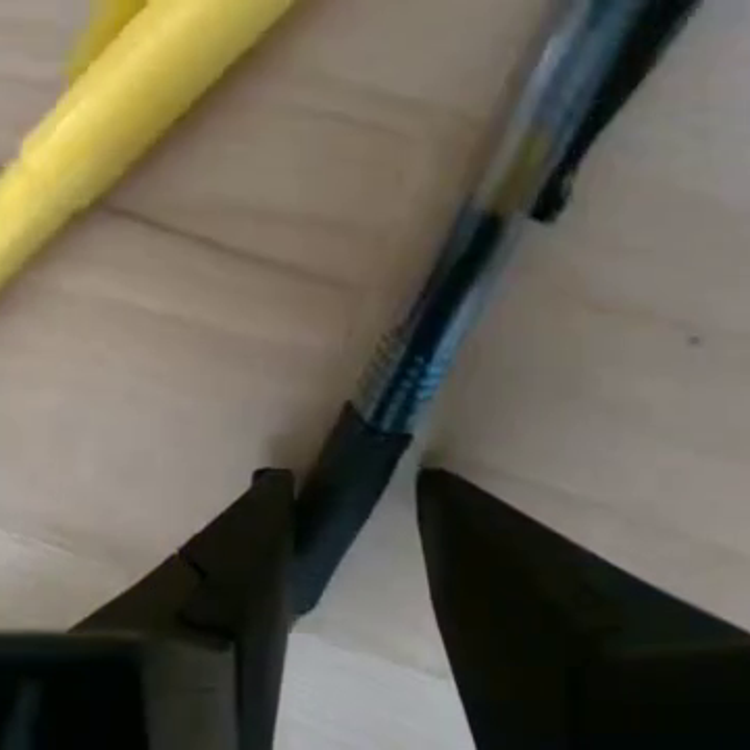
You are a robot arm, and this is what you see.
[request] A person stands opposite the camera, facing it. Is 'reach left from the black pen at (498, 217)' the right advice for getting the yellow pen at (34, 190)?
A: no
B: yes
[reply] A
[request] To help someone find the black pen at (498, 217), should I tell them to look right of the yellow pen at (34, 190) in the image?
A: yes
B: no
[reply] A
